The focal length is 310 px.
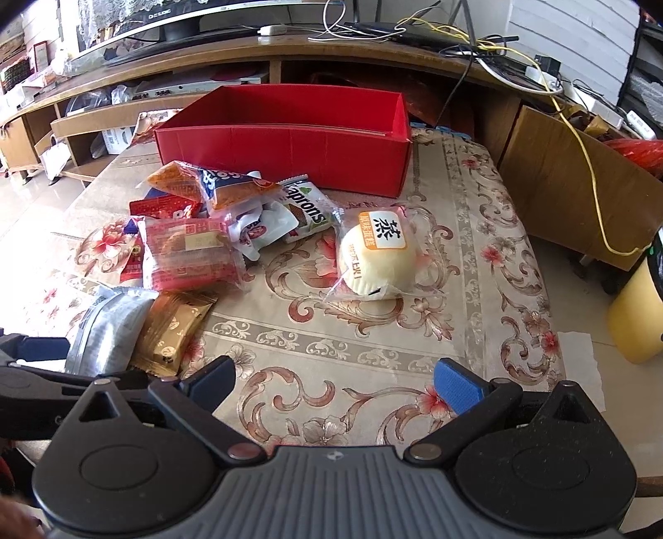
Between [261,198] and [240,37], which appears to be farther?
[240,37]

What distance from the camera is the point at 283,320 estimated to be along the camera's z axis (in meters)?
0.221

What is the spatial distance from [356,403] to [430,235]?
17.4cm

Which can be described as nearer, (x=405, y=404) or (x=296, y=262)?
(x=405, y=404)

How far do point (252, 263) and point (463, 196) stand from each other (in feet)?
0.811

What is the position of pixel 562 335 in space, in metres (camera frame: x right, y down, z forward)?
(0.471, 0.097, 0.507)

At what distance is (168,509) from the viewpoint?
0.035 metres

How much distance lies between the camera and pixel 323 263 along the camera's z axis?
0.837ft

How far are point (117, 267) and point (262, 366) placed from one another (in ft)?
0.578

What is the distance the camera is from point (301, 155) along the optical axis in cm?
28.7

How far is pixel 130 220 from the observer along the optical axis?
264 millimetres

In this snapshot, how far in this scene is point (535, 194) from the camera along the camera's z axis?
1.452ft

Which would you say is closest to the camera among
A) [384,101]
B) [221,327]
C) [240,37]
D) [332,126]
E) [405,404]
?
[405,404]

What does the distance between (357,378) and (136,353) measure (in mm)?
158

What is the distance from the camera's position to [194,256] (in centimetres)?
21.2

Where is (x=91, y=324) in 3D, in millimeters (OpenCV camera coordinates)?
(-173, 26, 169)

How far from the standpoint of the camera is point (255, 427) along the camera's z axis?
0.174 m
